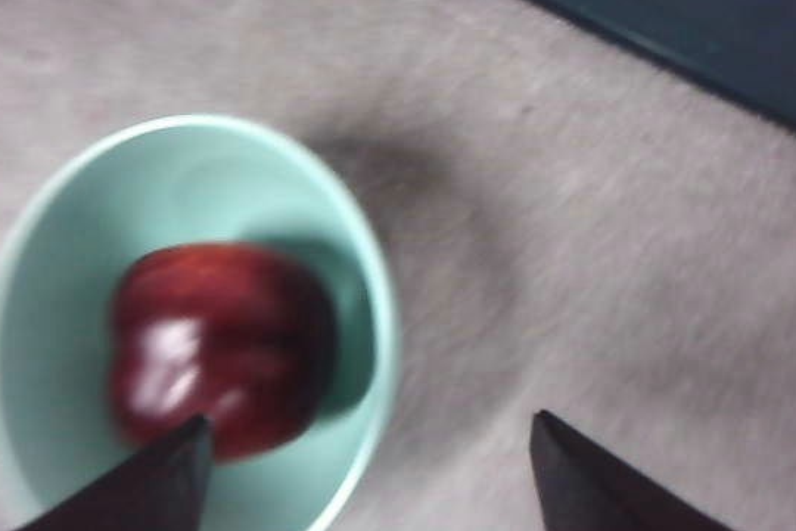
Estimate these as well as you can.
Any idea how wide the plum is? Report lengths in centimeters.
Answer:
5.9cm
